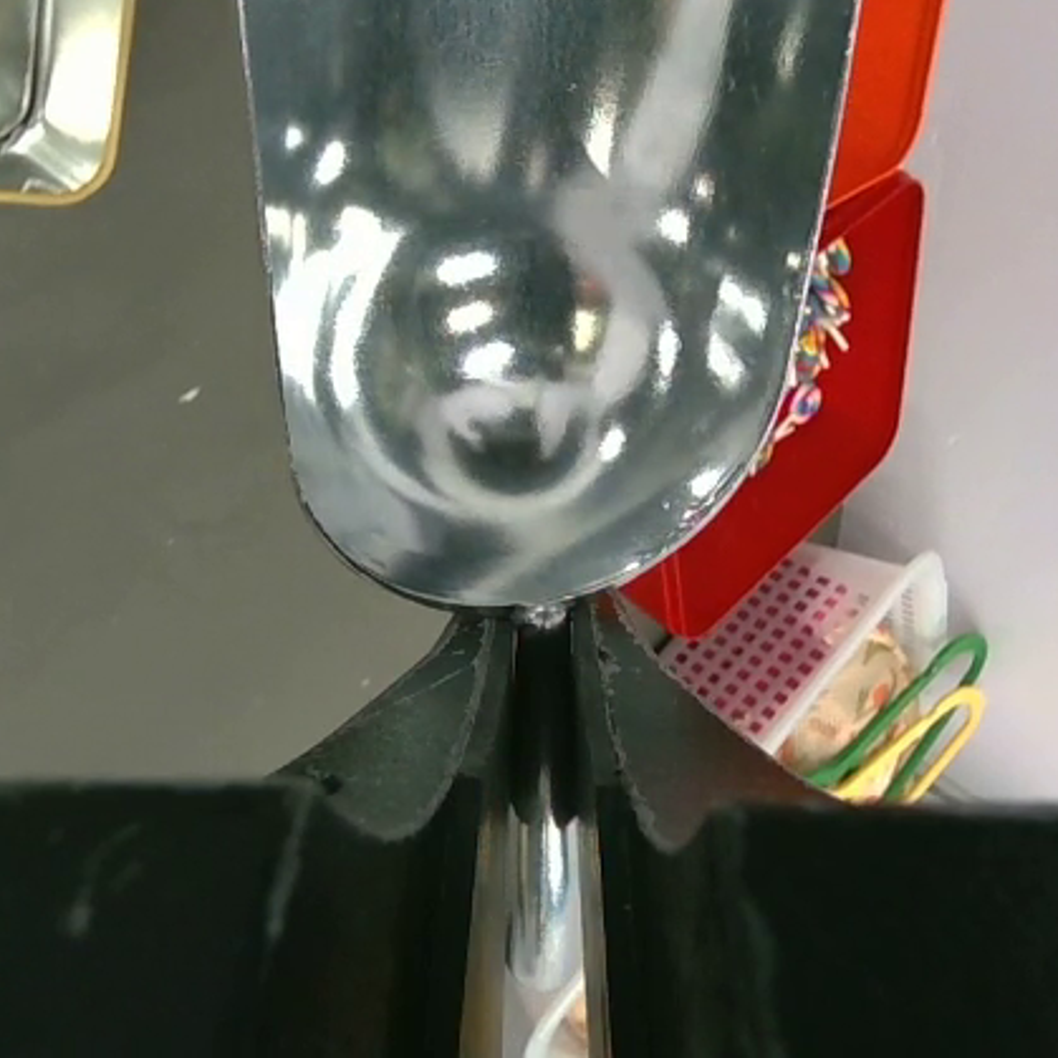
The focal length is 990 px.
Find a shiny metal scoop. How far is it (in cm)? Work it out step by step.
Pixel: (551, 66)
Opposite edges: (263, 227), (816, 227)
Span in the image = 816 − 263 = 553 px
Actual span ≈ 6.1 cm
Distance from the camera = focal length × actual span / span in the image = 990 × 6.1 / 553 = 10.9 cm
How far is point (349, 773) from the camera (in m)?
0.08
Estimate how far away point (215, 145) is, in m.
0.27
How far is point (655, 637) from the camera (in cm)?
59.1
